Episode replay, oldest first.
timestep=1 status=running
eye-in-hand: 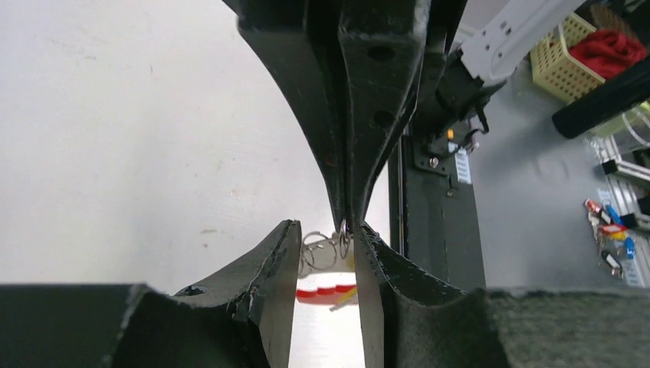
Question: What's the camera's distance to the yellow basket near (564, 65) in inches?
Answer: 27.7

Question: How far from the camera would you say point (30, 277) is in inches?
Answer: 11.8

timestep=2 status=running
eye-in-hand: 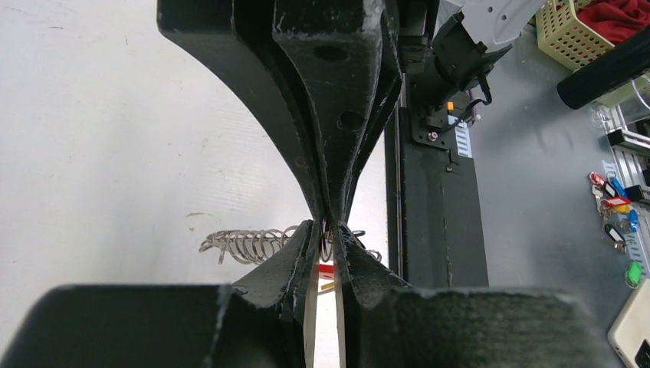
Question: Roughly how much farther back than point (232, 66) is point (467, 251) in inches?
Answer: 14.7

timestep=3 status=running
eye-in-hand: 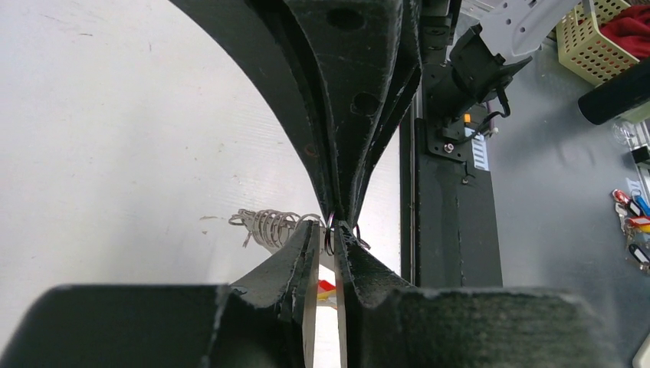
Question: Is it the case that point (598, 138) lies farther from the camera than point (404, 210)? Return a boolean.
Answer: true

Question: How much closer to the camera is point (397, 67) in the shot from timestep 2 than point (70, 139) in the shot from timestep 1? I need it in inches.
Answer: 8.9

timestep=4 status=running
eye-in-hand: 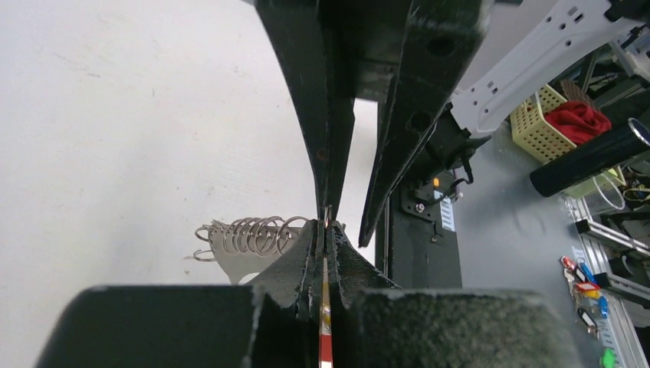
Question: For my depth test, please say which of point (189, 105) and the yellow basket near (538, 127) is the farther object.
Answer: yellow basket near (538, 127)

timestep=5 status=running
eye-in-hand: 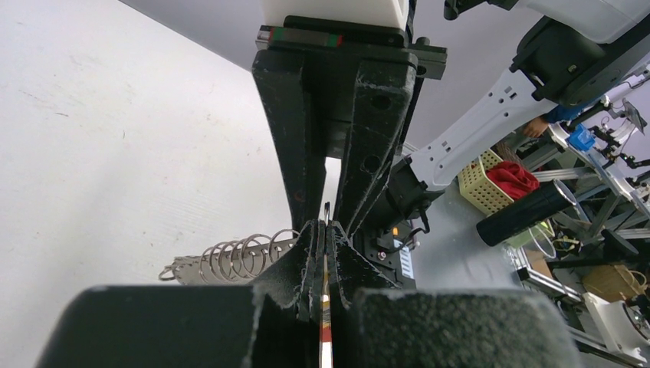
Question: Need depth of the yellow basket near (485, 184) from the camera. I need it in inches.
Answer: 33.7

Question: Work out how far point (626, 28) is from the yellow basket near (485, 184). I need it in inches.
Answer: 22.1

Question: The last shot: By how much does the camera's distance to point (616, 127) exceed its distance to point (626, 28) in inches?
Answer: 98.7

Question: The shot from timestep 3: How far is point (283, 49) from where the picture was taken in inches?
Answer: 3.3

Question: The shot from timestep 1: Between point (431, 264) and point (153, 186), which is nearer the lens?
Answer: point (153, 186)

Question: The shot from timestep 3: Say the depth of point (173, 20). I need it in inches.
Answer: 17.2

